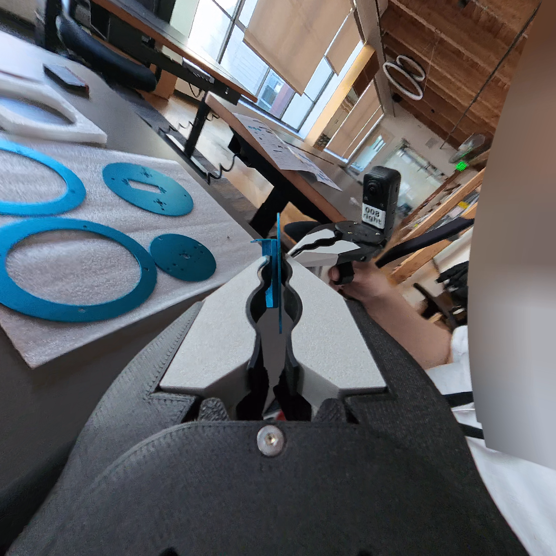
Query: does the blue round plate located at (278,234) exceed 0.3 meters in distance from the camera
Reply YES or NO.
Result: NO
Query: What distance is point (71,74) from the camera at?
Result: 43.0 centimeters
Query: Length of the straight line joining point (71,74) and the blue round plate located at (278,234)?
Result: 59.3 centimeters
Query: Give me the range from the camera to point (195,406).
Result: 6.1 centimeters
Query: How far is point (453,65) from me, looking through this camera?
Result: 484.8 centimeters
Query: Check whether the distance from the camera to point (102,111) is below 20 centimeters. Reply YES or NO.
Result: NO
